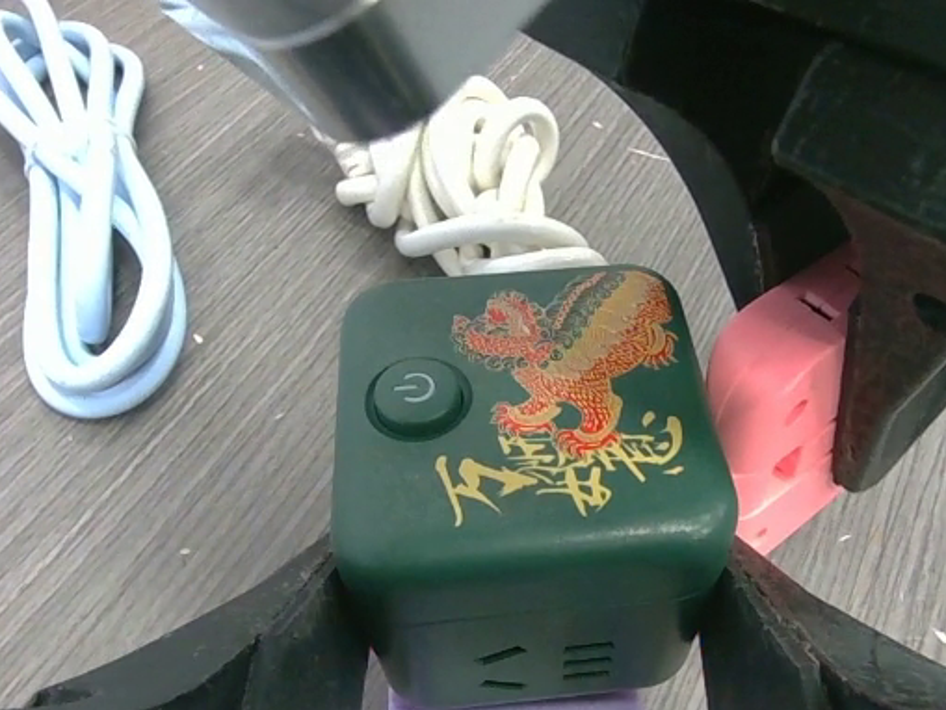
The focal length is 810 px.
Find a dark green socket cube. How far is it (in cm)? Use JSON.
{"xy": [534, 521], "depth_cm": 10.7}
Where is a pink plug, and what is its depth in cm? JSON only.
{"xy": [775, 367], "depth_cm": 13.1}
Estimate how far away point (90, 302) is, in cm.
20.2
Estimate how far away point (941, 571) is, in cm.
20.8
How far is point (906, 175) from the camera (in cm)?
7.1
